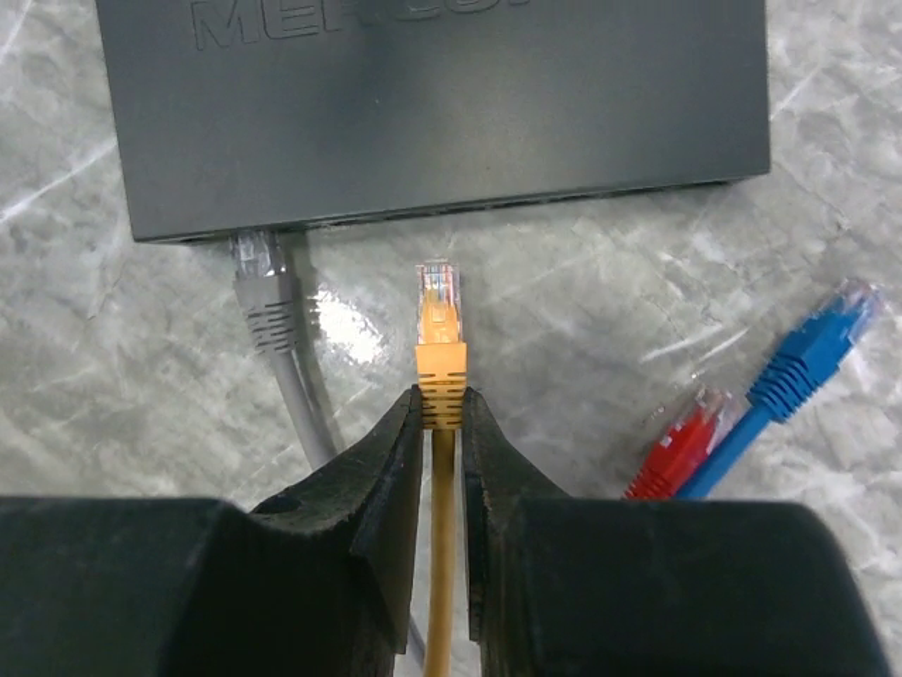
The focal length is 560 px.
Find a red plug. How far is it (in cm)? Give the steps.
Pixel: (691, 440)
Edges: (665, 435), (700, 465)
Span in the image = √((700 - 665)² + (465 - 435)²) = 46 px
True span ≈ 1.2 cm
Distance from the camera = focal length × true span / span in the image = 560 × 1.2 / 46 = 14.6 cm
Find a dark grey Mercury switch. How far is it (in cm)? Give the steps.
Pixel: (283, 113)
Edges: (116, 119), (767, 119)
Span in the image = 767 - 116 = 651 px
True span ≈ 15.9 cm
Distance from the camera = focal length × true span / span in the image = 560 × 15.9 / 651 = 13.7 cm
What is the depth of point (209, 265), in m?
0.168
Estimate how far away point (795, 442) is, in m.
0.159
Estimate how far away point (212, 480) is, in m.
0.176
